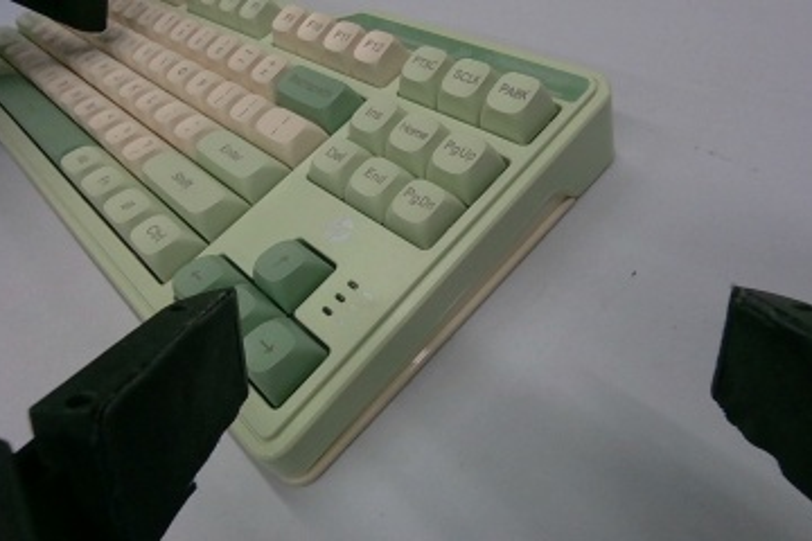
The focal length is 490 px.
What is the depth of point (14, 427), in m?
0.157
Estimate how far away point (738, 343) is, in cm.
8.0
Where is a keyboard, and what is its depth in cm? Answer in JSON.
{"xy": [294, 154], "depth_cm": 16.9}
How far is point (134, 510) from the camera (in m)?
0.061
